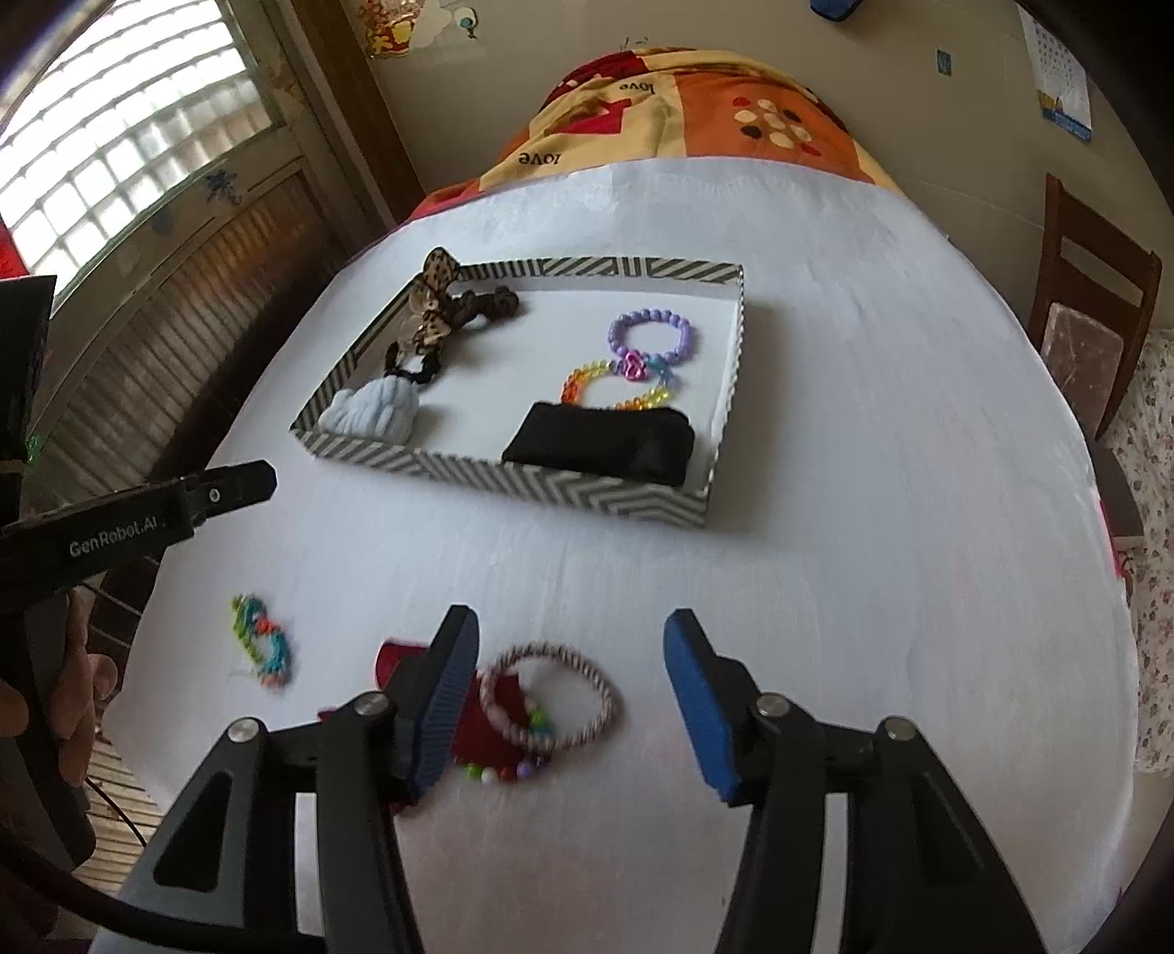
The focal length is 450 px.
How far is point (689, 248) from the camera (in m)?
0.373
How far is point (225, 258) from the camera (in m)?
0.444
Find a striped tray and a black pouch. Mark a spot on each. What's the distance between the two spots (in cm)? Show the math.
Striped tray: pixel (585, 492), depth ~ 24.1 cm
Black pouch: pixel (633, 445), depth ~ 24.2 cm
Offset in the image plane ~ 3.7 cm
Depth offset = 24.2 - 24.1 = 0.1 cm
Distance = sqrt(offset in the image plane**2 + depth offset**2) = sqrt(3.7**2 + 0.1**2) = 3.7 cm
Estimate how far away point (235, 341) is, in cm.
50.3
